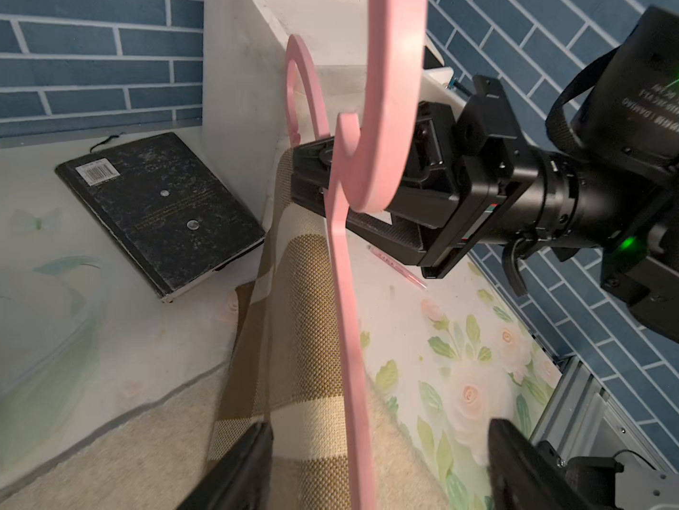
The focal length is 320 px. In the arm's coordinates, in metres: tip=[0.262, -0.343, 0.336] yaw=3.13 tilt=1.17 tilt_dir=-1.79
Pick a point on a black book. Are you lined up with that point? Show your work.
Black book: pixel (160, 210)
Where the gripper would land if lowered vertically: (351, 438)
Error right in the image ≈ -0.173 m
Error up in the image ≈ 0.272 m
Image right, in the arm's axes = (cos(yaw), sin(yaw)) = (cos(3.13), sin(3.13)) = (-1.000, 0.012)
Image up, in the arm's axes = (-sin(yaw), cos(yaw)) = (-0.012, -1.000)
Move = error right * image right + error up * image up = -0.173 * (-1.000, 0.012) + 0.272 * (-0.012, -1.000) = (0.170, -0.274) m
Target = tip + move = (0.262, -0.343) + (0.170, -0.274) = (0.432, -0.617) m
Distance to move = sqrt(0.170^2 + (-0.274)^2) = 0.322 m
Lined up (within 0.02 m)? 0.322 >= 0.02, so no
